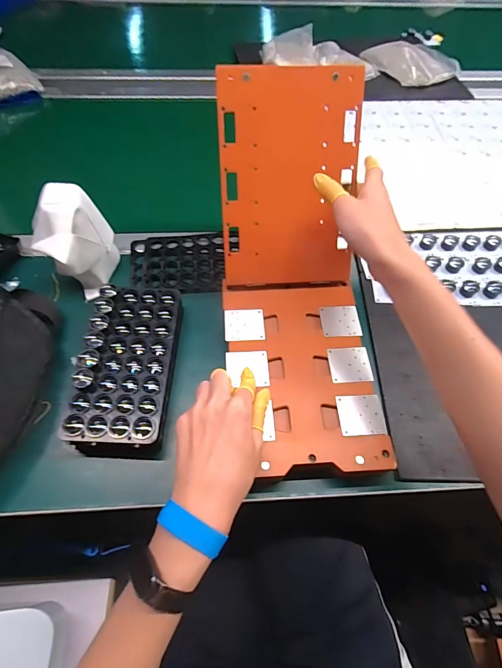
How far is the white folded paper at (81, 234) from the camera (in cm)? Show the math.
Endpoints: (39, 194), (117, 267)
Actual size ≈ 13.7 cm
Size in the image = √((117 - 39)² + (267 - 194)²) = 107 px
Focal length ≈ 360 px
Distance = focal length · actual size / size in the image = 360 · 13.7 / 107 = 46.1 cm
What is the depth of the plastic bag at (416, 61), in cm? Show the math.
Endpoints: (359, 54), (459, 74)
Actual size ≈ 23.2 cm
Size in the image = √((459 - 359)² + (74 - 54)²) = 102 px
Distance = focal length · actual size / size in the image = 360 · 23.2 / 102 = 81.9 cm
